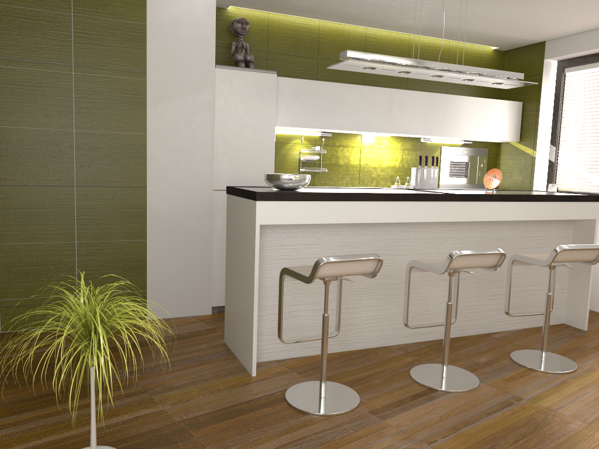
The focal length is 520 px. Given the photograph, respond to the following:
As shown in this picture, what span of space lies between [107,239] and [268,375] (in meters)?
1.74

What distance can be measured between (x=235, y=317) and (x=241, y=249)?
496 millimetres

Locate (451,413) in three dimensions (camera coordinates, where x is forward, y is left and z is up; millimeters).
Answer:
(2796, -821, -1017)

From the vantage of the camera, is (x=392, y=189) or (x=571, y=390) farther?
(x=392, y=189)

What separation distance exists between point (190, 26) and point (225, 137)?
902 mm

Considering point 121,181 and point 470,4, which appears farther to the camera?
point 470,4

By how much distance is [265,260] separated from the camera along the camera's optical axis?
3.35 m

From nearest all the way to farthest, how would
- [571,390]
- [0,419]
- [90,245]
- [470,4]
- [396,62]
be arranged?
[0,419], [571,390], [396,62], [90,245], [470,4]

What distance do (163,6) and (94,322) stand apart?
3.00m

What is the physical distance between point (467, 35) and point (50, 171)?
414cm

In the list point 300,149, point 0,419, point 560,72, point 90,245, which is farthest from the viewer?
point 560,72

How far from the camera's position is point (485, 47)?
19.1 feet

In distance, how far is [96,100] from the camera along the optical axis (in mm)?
3882

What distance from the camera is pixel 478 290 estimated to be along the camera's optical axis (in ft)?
13.4

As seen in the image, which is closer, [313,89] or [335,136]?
[313,89]

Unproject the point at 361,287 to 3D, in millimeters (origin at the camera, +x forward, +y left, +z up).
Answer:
(3659, -435, -443)

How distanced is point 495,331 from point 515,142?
8.33 ft

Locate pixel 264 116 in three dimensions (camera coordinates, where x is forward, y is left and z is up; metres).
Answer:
(4.42, 0.30, 0.92)

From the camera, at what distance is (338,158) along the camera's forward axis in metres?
5.27

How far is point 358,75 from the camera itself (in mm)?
5243

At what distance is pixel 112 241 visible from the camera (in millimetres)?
4051

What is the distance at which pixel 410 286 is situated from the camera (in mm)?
3829

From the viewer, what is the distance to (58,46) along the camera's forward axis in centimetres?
374
